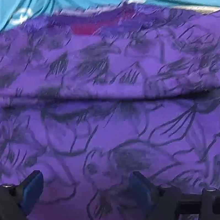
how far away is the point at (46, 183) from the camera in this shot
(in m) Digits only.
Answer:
0.176
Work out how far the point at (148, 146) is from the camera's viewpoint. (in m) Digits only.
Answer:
0.190
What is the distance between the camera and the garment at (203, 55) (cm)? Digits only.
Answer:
21.0
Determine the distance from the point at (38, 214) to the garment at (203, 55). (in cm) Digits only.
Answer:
23.3
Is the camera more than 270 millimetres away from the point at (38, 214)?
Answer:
No
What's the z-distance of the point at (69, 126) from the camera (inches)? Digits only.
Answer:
8.7
